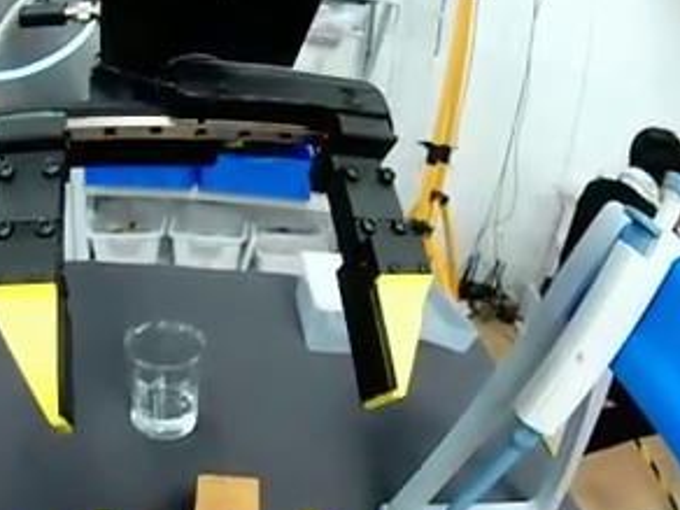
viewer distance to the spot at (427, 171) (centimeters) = 180
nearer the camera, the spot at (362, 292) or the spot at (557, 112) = spot at (362, 292)
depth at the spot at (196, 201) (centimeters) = 204
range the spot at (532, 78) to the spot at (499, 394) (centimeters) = 250
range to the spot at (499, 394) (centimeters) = 29
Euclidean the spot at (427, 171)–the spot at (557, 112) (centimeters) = 122
